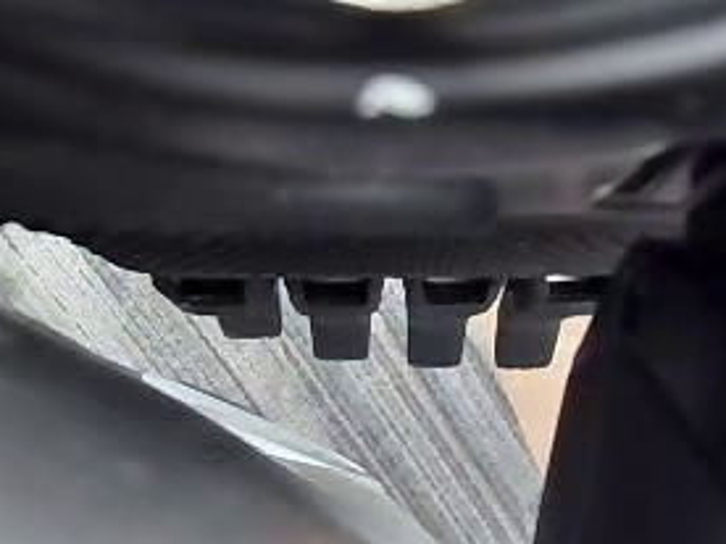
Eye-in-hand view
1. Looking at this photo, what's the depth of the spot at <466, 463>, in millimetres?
Roughly 697 millimetres from the viewpoint.
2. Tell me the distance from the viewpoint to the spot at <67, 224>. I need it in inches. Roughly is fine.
Roughly 3 inches.
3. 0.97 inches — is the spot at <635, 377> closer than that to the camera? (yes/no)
No
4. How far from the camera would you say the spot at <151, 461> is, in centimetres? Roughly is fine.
6 centimetres.
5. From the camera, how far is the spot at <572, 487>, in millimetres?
It's roughly 62 millimetres from the lens.
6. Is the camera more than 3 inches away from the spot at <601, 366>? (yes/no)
No
